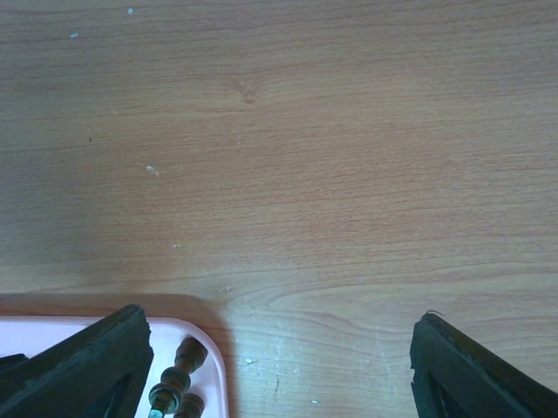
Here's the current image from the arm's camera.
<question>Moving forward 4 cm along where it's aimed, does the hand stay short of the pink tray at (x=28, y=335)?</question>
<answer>Yes</answer>
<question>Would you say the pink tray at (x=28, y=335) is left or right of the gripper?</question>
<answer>left</answer>
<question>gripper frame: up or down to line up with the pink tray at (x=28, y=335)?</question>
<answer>Down</answer>
